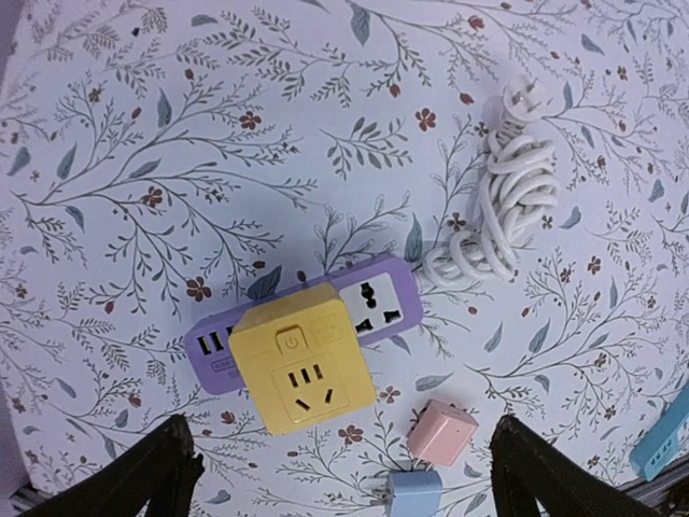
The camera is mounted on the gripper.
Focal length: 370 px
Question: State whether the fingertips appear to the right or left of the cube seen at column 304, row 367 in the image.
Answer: Right.

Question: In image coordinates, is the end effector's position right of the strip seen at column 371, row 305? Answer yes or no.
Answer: No.

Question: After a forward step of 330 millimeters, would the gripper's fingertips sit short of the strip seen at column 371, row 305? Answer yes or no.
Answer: No.

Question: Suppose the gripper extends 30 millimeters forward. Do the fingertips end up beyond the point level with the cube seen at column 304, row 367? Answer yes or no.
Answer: No.

